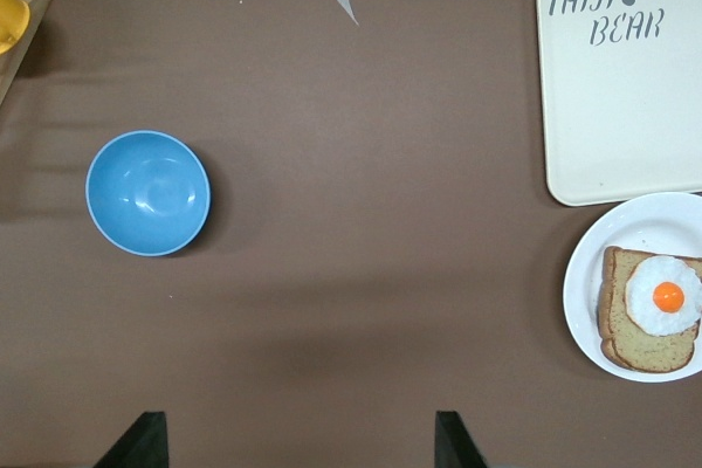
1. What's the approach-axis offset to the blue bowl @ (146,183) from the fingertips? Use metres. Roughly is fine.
0.37
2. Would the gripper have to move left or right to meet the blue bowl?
left
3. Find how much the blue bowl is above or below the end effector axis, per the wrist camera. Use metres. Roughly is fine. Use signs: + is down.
-0.11
